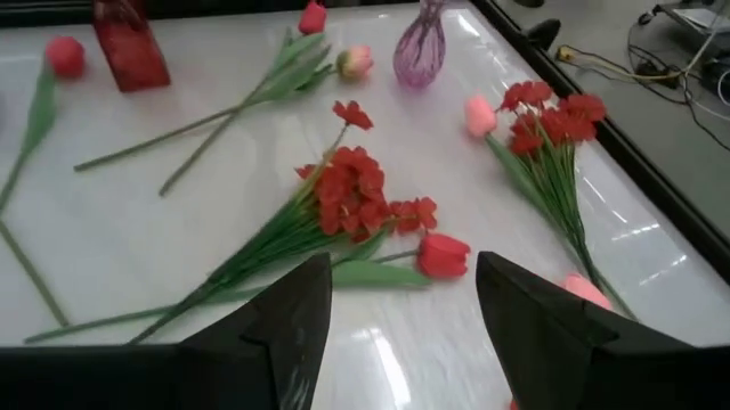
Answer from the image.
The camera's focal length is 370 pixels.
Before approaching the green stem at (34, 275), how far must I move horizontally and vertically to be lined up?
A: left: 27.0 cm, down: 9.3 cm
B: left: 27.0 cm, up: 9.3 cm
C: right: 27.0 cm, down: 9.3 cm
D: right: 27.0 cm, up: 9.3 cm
A
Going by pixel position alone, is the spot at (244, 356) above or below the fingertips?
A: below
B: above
A
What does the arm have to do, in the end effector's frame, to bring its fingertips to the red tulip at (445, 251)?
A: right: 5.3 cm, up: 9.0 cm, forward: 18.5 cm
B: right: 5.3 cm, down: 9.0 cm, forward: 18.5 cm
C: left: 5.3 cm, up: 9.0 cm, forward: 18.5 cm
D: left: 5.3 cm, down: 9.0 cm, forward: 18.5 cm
B
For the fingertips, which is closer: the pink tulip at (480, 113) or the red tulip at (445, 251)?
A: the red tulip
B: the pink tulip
A
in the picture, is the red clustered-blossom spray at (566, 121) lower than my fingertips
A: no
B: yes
A
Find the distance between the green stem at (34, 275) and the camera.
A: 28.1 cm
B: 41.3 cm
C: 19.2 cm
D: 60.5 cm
A
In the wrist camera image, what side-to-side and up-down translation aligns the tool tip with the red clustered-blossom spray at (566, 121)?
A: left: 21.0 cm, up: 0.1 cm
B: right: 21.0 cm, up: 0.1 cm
B
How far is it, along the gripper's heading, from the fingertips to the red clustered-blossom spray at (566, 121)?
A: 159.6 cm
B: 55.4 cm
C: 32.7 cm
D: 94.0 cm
C
